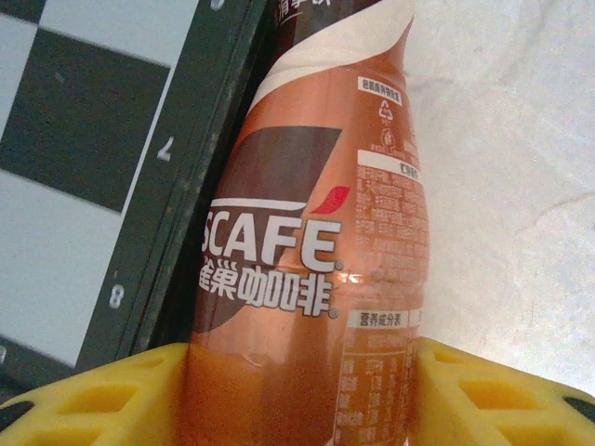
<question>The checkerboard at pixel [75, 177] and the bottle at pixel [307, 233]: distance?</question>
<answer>approximately 6.5cm</answer>
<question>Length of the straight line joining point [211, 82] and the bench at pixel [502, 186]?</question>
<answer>approximately 9.5cm</answer>
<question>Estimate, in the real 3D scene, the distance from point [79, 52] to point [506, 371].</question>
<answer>approximately 12.5cm</answer>
